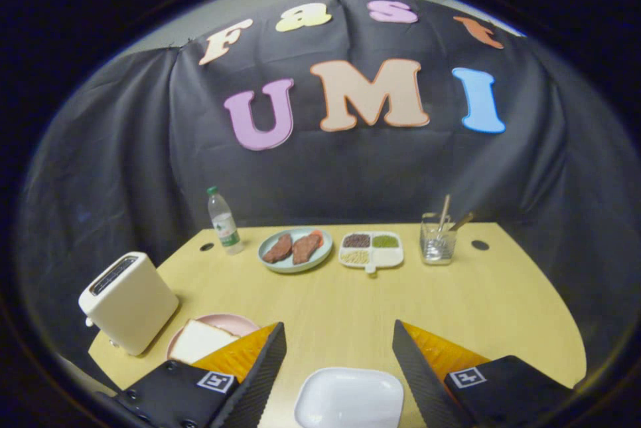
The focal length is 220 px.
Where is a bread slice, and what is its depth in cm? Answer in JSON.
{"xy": [202, 339], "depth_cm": 28.9}
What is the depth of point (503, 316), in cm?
32.1
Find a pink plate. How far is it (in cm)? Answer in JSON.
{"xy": [228, 322], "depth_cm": 35.4}
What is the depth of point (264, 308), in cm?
41.8
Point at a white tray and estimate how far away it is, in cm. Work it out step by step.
Location: (385, 257)
Endpoints: (338, 252), (403, 252)
Span in pixels = 403 - 338 = 65 px
Actual span ≈ 16.6 cm
Depth = focal length × actual span / span in pixels = 220 × 16.6 / 65 = 56.2 cm
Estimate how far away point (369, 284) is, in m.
0.467
